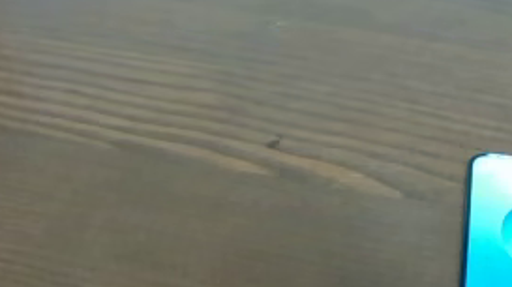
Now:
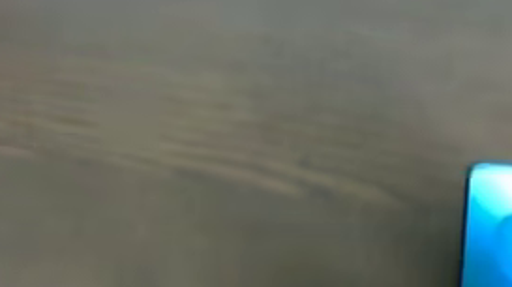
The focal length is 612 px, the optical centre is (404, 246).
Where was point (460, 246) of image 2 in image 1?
[463, 237]
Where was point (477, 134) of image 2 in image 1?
[479, 131]
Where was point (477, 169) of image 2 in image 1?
[481, 159]
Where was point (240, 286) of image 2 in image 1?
[179, 267]
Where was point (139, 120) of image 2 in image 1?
[84, 96]
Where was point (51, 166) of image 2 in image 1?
out of view
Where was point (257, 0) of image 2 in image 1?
[238, 4]
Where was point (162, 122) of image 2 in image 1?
[110, 99]
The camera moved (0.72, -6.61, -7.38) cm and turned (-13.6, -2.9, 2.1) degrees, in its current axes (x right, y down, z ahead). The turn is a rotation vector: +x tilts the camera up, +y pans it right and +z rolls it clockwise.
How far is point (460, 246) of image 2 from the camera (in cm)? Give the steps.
In image 1: (463, 237)
Lens distortion: small
With the camera's turn undone = (463, 237) rotated by (13.6, 2.9, -2.1) degrees = (494, 85)
Parallax in y = 85 - 246 = -161 px
Pixels from centre = 85 - 246 = -161 px
Depth = (focal length * move down - pixels from centre * move ahead) / parallax = (612 * (-6.61) - (-161) * (-7.38)) / (-161) = (-4045.32 - 1188.18) / (-161) = -5233.5 / (-161) = 32.5 cm
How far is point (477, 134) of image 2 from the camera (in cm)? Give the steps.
In image 1: (479, 131)
Lens distortion: small
With the camera's turn undone = (479, 131) rotated by (13.6, 2.9, -2.1) degrees = (511, -35)
Parallax in y = -35 - 134 = -169 px
Pixels from centre = -35 - 246 = -281 px
Depth = (focal length * move down - pixels from centre * move ahead) / parallax = (612 * (-6.61) - (-281) * (-7.38)) / (-169) = (-4045.32 - 2073.78) / (-169) = -6119.1 / (-169) = 36.2 cm
